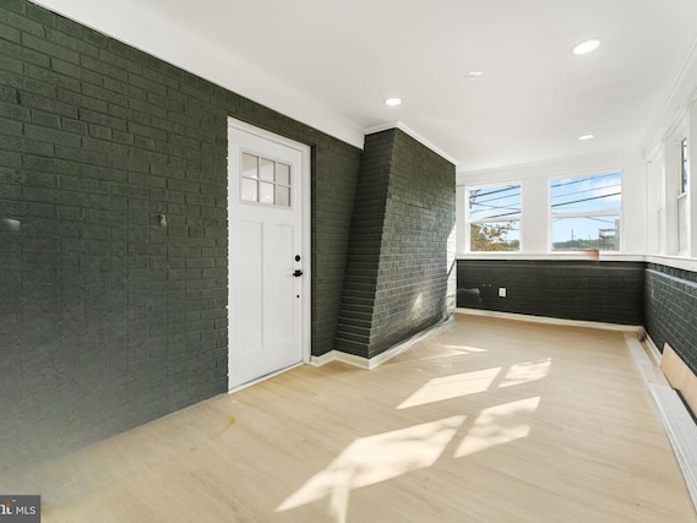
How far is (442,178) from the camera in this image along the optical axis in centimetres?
504

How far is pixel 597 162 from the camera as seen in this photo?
5037 mm

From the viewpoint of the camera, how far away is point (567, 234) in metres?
5.34

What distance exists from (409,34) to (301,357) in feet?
9.89

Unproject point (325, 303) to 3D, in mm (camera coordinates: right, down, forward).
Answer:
(-258, 462, 3625)

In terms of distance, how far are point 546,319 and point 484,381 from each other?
3.09 m

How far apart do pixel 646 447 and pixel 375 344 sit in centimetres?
219

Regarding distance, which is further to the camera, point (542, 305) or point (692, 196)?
point (542, 305)

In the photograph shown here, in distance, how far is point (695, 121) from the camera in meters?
2.73

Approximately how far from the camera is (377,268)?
3.64 metres

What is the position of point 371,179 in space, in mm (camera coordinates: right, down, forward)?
(279, -983, 3895)

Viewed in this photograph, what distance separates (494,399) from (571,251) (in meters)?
3.83

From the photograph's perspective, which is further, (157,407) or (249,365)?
(249,365)

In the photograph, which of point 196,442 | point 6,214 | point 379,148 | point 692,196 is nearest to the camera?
point 6,214

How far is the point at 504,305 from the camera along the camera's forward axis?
18.8ft

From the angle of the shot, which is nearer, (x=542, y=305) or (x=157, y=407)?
(x=157, y=407)

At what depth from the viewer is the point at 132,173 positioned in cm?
210

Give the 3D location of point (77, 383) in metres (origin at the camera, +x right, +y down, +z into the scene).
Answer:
(-1.57, 0.71, 1.88)

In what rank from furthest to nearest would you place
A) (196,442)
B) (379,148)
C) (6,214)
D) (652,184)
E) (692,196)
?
(652,184), (379,148), (692,196), (196,442), (6,214)

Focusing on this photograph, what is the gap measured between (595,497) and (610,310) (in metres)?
4.30

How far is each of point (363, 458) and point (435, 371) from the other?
5.17 ft

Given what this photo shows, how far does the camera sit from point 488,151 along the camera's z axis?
16.1 ft

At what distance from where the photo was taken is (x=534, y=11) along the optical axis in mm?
2056
